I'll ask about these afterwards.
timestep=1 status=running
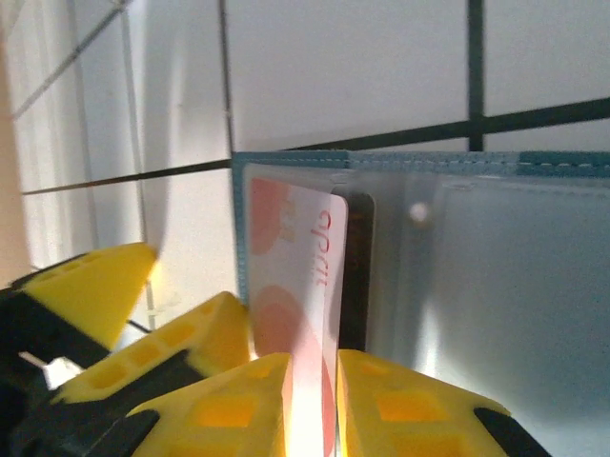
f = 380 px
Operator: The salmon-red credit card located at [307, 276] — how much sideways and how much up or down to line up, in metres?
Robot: 0.001 left, 0.013 up
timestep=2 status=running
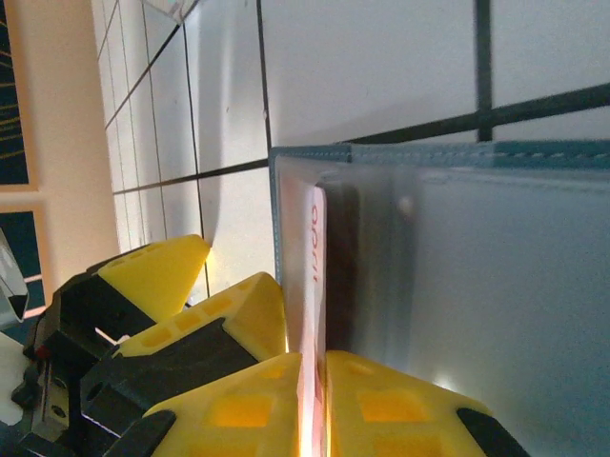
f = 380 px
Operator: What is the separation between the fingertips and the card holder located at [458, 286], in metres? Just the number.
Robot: 0.041
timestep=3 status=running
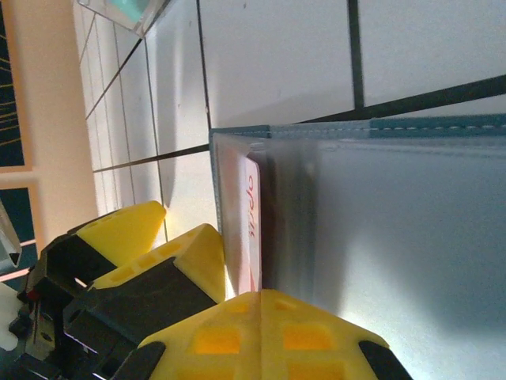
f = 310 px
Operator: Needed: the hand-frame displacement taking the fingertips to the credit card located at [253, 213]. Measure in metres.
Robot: 0.002 left, 0.013 up, 0.033 forward
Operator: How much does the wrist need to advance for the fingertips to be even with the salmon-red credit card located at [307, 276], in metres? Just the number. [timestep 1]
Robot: 0.022
